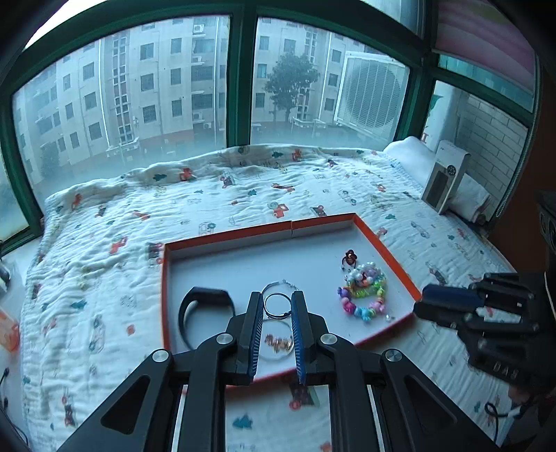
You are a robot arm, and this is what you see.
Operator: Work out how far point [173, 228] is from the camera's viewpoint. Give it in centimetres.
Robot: 31.5
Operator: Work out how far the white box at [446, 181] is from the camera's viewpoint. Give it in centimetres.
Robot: 37.9
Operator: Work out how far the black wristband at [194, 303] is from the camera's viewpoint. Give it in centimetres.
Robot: 23.1
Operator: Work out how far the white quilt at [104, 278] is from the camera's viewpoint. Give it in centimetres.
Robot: 23.3
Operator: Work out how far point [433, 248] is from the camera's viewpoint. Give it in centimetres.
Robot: 33.5
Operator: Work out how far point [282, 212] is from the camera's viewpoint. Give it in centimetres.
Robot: 36.9
